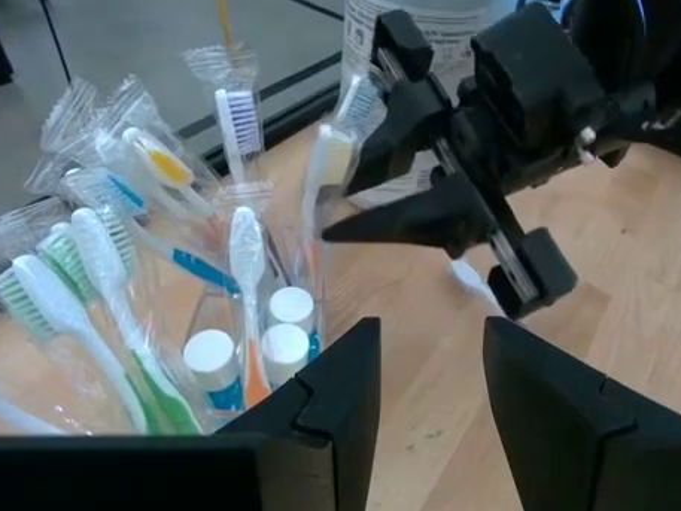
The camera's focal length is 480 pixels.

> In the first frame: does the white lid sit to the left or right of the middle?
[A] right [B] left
[B]
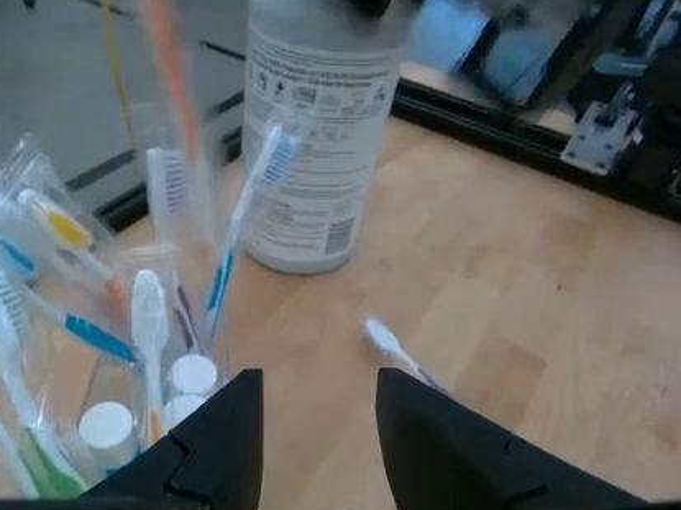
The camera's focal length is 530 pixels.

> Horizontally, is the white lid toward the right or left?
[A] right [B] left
[B]
